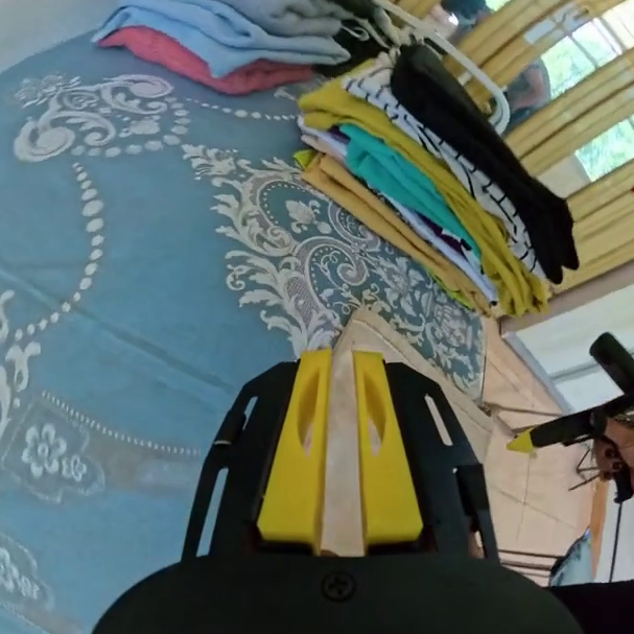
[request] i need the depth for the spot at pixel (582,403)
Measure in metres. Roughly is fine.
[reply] 1.66 m
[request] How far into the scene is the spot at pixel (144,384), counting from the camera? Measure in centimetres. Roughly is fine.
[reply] 17 cm
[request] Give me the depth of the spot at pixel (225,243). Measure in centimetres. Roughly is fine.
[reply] 25 cm
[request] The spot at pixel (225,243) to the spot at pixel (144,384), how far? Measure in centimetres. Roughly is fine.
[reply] 13 cm
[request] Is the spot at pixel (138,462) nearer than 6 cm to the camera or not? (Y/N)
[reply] N
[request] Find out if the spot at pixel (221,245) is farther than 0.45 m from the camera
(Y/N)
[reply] N
